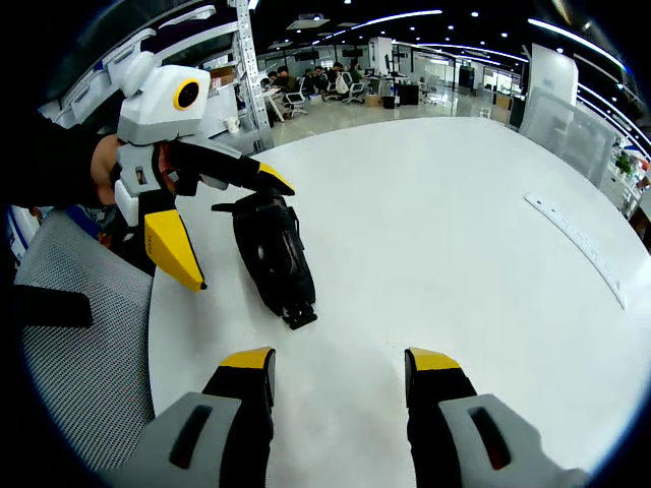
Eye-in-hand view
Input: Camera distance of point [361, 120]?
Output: 2.892 m
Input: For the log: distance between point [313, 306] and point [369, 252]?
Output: 0.080 m
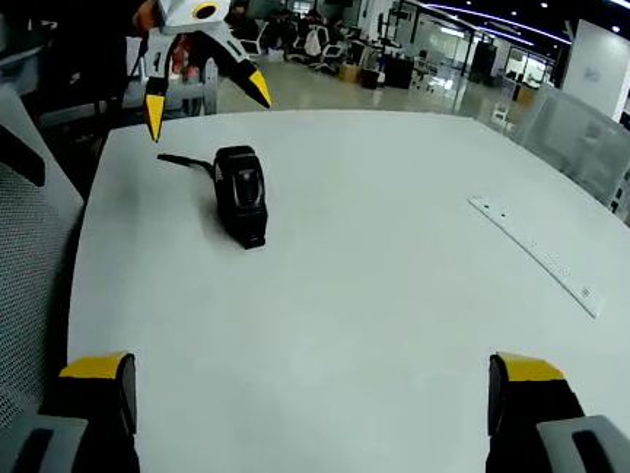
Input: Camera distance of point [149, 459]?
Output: 0.150 m
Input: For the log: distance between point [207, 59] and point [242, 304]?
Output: 0.271 m
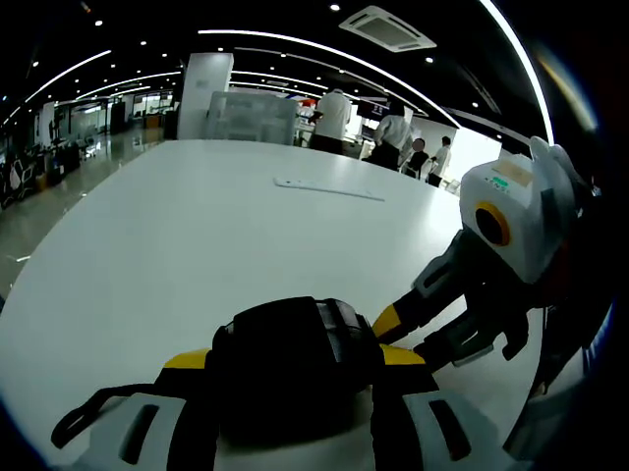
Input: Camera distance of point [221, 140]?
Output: 0.733 m
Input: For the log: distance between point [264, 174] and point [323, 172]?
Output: 0.202 m
